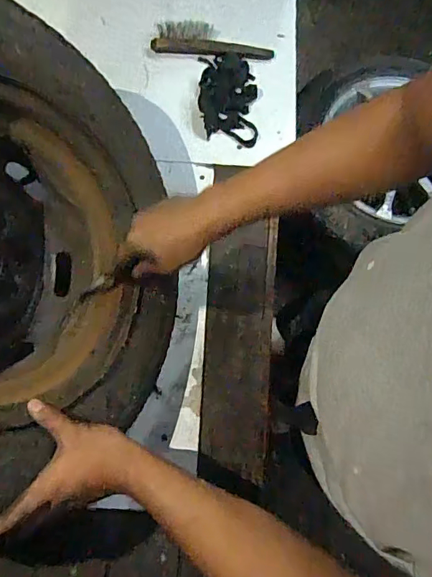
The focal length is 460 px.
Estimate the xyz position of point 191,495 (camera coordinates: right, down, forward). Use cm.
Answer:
(-2.2, 18.2, 40.8)

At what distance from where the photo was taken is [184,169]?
0.758 meters

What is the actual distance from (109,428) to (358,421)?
24.1cm

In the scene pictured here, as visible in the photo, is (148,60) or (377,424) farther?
(148,60)

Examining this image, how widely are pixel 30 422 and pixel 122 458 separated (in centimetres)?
9.6

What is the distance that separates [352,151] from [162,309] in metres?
0.312

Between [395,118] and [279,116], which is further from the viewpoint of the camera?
[279,116]

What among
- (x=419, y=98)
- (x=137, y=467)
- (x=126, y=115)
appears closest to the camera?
(x=419, y=98)

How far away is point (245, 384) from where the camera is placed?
0.680m

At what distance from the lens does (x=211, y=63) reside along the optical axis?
79.2 centimetres

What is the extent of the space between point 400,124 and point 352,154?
0.146ft

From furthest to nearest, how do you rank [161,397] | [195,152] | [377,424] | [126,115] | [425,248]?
[195,152] > [161,397] > [126,115] > [377,424] > [425,248]

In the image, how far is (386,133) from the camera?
15.62 inches

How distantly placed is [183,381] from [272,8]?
660 millimetres

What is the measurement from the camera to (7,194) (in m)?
0.539

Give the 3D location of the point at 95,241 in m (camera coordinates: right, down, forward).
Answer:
(-0.155, -0.061, 0.596)

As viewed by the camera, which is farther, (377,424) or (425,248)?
(377,424)

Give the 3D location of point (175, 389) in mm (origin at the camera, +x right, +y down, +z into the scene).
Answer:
(-58, 146, 668)

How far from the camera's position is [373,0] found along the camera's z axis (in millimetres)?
1541

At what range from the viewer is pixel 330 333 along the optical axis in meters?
0.429

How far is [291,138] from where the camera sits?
2.538ft

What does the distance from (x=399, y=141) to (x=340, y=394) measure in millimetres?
220

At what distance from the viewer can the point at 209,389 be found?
67.2 centimetres
